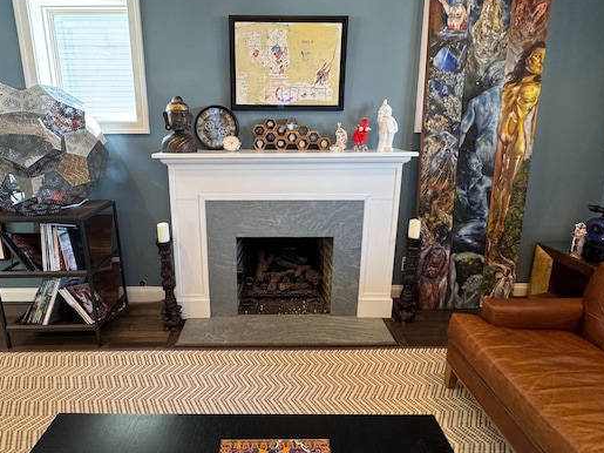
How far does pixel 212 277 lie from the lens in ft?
8.40

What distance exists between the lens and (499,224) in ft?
8.90

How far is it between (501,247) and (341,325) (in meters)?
1.38

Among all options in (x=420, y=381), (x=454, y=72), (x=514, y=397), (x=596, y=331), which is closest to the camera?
(x=514, y=397)

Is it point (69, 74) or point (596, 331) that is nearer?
point (596, 331)

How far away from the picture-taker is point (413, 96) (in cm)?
253

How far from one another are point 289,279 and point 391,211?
100 cm

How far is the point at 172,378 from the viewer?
2.02 m

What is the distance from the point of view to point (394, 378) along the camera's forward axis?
2050mm

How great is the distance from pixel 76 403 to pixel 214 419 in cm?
108

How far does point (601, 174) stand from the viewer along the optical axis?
271 centimetres

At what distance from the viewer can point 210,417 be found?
1.24 metres

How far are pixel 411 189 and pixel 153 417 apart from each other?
7.22 feet

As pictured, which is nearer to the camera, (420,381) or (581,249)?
(420,381)

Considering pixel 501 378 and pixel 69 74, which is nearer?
pixel 501 378

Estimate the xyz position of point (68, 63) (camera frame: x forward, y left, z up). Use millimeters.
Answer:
(2518, 1670, 1161)

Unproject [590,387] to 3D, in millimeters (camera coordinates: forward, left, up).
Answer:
(1387, -1112, -622)

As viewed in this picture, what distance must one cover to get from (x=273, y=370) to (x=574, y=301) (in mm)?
1649

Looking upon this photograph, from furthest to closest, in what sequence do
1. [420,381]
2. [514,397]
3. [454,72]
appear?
1. [454,72]
2. [420,381]
3. [514,397]

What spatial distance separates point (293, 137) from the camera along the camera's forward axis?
2.47 m

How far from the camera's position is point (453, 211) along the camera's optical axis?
2664 millimetres

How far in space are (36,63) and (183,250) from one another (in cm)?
161

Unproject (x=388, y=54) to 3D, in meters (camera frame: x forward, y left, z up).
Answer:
(2.46, -0.60, 1.19)
